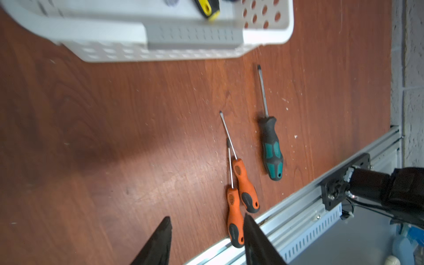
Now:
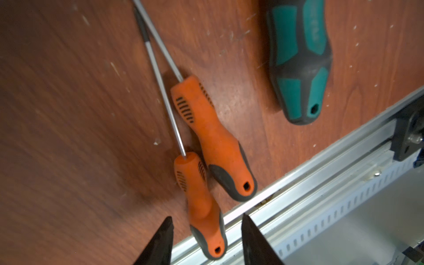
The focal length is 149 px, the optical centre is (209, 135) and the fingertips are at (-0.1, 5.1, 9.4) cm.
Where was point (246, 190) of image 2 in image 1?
[256, 206]
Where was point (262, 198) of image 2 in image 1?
[258, 221]
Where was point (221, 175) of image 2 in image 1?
[247, 197]
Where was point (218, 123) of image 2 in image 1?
[247, 176]
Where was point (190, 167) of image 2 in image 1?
[236, 192]
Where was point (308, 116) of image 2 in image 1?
[278, 177]
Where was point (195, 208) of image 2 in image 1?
[235, 213]
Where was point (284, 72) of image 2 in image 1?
[268, 161]
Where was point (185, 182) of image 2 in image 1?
[233, 199]
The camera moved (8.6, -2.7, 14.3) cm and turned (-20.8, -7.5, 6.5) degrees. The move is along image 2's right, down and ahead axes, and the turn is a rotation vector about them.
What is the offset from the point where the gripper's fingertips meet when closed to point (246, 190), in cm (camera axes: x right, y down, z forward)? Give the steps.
Same point in image 1: (256, 206)
Lens distortion: small, but non-square pixels can throw off triangulation
Estimated depth ≈ 9.3 cm
Right of the camera ≈ 2.3 cm
Down from the camera ≈ 3.2 cm
Offset = (right, down, depth) − fingertips = (2.3, 3.2, 9.3) − (-0.1, 5.1, 9.4) = (2.4, -1.9, -0.1) cm
If I closed now, would that point be between the fingertips? maybe
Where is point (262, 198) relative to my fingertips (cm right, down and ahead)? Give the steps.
Same point in image 1: (258, 221)
Lens distortion: small, but non-square pixels can throw off triangulation
Estimated depth ≈ 14.6 cm
Right of the camera ≈ 5.3 cm
Down from the camera ≈ 5.8 cm
Offset = (right, down, depth) − fingertips = (5.3, 5.8, 14.6) − (-0.1, 5.1, 9.4) = (5.4, 0.7, 5.2) cm
If I closed now, would that point be between the fingertips? no
